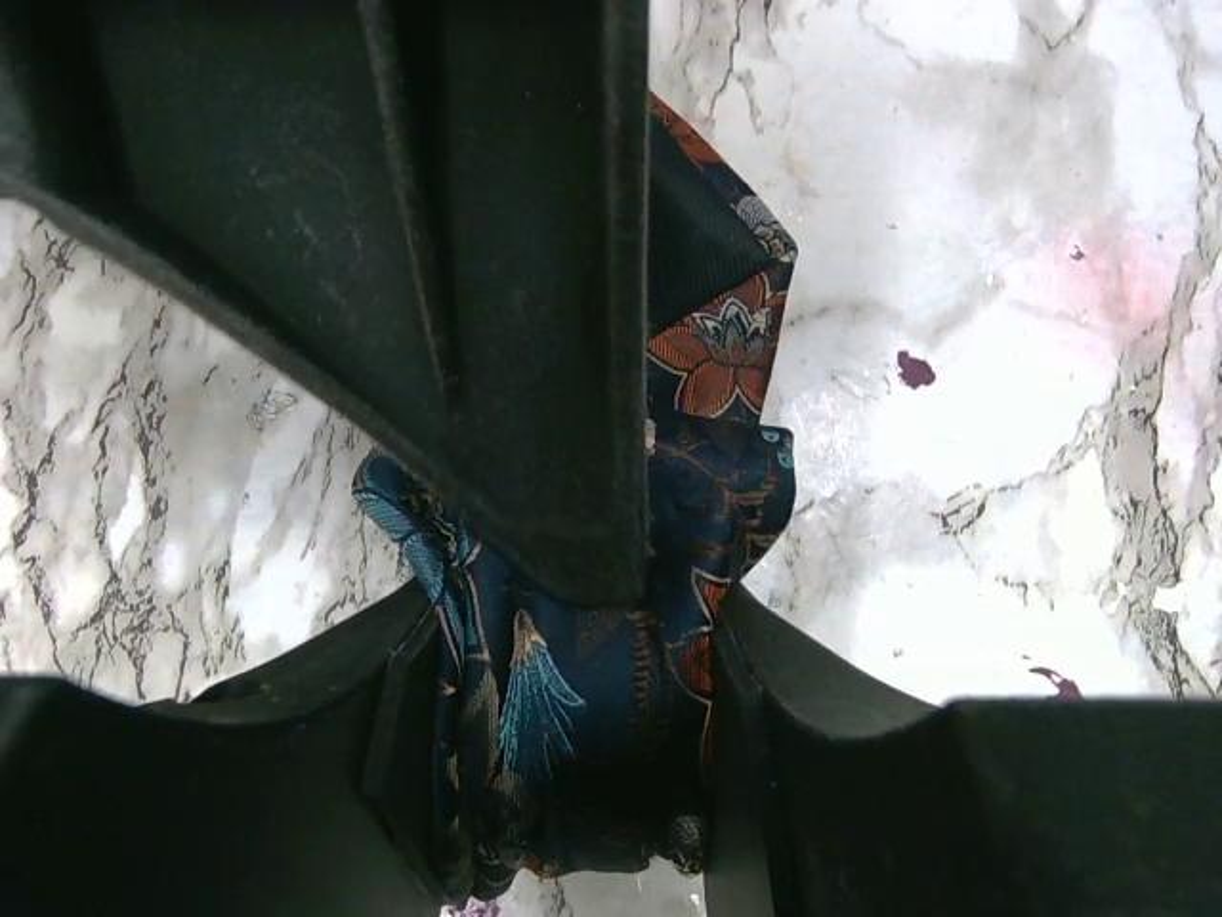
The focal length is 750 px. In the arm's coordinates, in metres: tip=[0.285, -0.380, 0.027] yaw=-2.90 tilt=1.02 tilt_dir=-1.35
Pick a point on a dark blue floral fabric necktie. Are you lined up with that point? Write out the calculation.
Dark blue floral fabric necktie: pixel (575, 744)
Where the gripper would land if lowered vertically: (585, 563)
Error right in the image ≈ 0.000 m
Error up in the image ≈ -0.026 m
Image right, in the arm's axes = (cos(yaw), sin(yaw)) = (cos(-2.90), sin(-2.90)) = (-0.971, -0.239)
Image up, in the arm's axes = (-sin(yaw), cos(yaw)) = (0.239, -0.971)
Move = error right · image right + error up · image up = 0.000 · (-0.971, -0.239) + (-0.026) · (0.239, -0.971) = (-0.006, 0.025) m
Target = tip + move = (0.285, -0.380) + (-0.006, 0.025) = (0.279, -0.355) m
Distance to move = √((-0.006)² + 0.025²) = 0.026 m
Lined up (within 0.02 m)? 0.026 ≥ 0.02, so no
